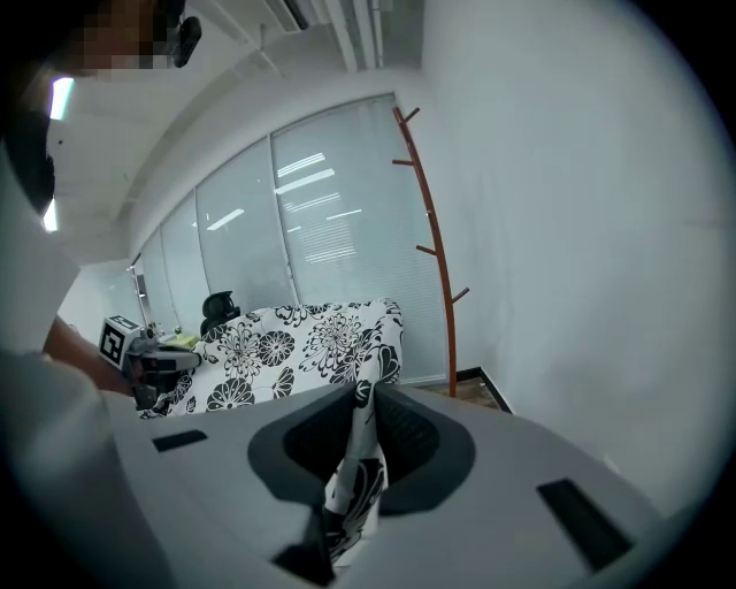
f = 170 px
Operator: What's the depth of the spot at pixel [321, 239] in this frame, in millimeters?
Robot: 1291 mm.
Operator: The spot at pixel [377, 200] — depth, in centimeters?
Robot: 119.0 cm.
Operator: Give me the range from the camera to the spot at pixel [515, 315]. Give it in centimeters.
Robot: 81.9 cm.
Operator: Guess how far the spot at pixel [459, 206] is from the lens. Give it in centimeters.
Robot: 104.8 cm.
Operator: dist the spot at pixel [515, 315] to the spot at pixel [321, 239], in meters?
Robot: 1.409 m.
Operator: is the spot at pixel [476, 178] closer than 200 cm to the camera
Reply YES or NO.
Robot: YES.
